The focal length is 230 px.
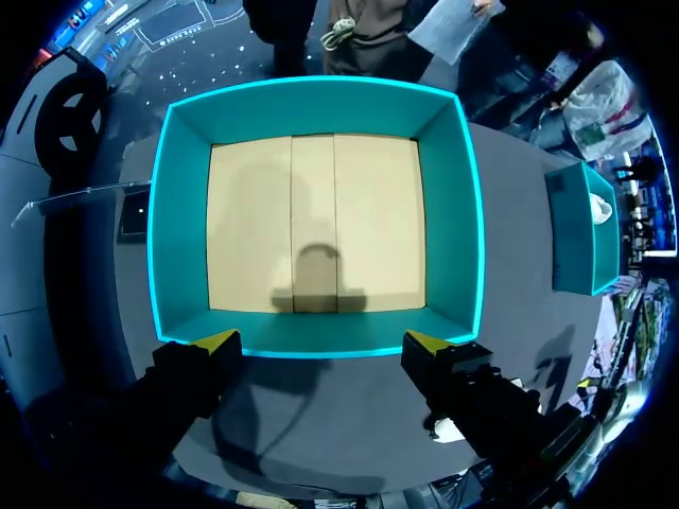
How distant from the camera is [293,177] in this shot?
328mm

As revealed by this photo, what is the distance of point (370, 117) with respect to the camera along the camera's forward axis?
275 millimetres

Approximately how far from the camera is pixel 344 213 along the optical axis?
333mm

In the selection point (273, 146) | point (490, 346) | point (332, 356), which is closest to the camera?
point (332, 356)

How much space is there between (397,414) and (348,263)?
0.319 metres

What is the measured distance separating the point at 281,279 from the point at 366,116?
0.270 m

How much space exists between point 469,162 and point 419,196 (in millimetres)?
134

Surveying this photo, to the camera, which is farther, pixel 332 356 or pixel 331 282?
pixel 331 282

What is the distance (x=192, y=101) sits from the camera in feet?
0.619

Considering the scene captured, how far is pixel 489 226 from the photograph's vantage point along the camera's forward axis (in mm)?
348

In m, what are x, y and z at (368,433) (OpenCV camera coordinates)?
(0.074, 0.364, 0.345)

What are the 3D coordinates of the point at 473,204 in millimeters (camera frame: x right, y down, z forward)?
(156, -55, 207)

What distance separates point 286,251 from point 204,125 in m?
0.234

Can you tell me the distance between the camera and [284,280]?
1.088ft

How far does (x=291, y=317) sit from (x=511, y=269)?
0.433 metres

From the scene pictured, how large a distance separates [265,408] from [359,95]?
522 mm

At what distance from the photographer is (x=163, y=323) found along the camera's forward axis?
0.203 m

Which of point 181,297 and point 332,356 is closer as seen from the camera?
point 332,356

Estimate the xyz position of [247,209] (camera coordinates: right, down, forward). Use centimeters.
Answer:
(-13.1, -6.9, 32.7)

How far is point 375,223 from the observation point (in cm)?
33.5

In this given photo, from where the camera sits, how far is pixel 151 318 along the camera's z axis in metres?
0.326

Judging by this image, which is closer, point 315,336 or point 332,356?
point 332,356

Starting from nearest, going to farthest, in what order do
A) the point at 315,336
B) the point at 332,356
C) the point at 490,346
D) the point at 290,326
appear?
the point at 332,356 < the point at 315,336 < the point at 290,326 < the point at 490,346
